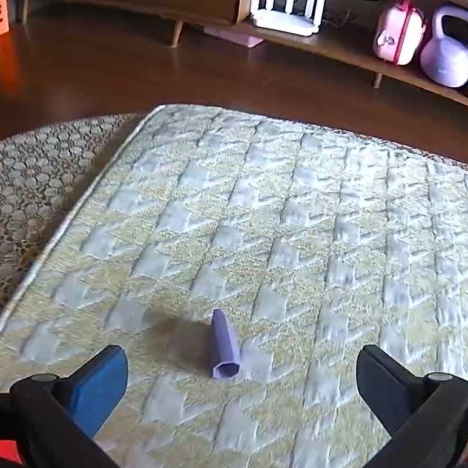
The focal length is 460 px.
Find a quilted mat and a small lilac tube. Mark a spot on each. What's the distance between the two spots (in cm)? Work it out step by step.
Quilted mat: at (369, 234), depth ≈ 35.5 cm
Small lilac tube: at (224, 346), depth ≈ 25.1 cm
Difference across the image ≈ 13.0 cm
Depth difference = 35.5 - 25.1 = 10.4 cm
Distance = √(difference across the image² + depth difference²) = √(13.0² + 10.4²) = 16.6 cm
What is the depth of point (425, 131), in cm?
143.7
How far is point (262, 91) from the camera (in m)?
1.498
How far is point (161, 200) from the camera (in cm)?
35.1
